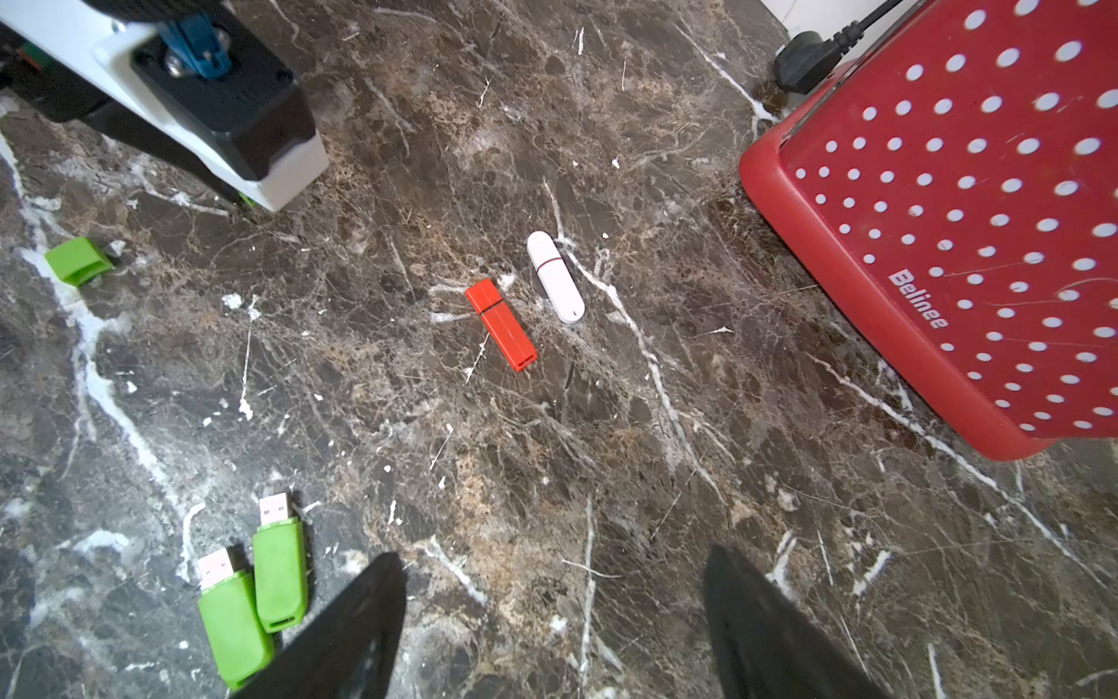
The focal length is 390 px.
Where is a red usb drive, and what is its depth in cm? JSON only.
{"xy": [483, 295], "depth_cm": 23.5}
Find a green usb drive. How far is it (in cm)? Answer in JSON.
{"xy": [277, 540], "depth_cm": 18.5}
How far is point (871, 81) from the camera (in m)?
0.209
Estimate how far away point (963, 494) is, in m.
0.283
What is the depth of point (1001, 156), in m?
0.186
